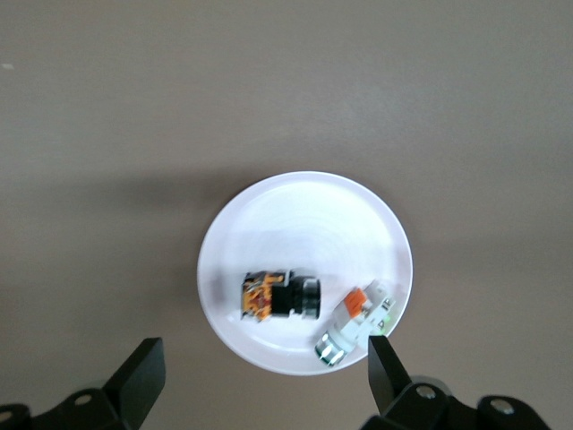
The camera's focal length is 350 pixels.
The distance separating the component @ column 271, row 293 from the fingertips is 125 mm.
